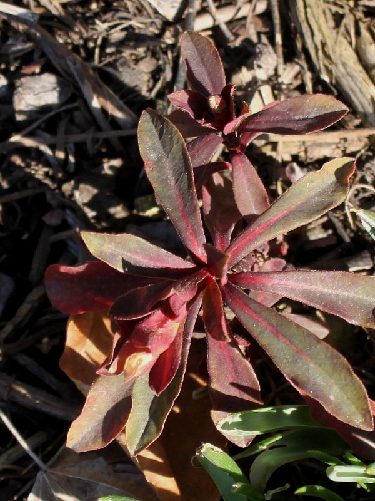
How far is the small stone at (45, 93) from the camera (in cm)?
51.7
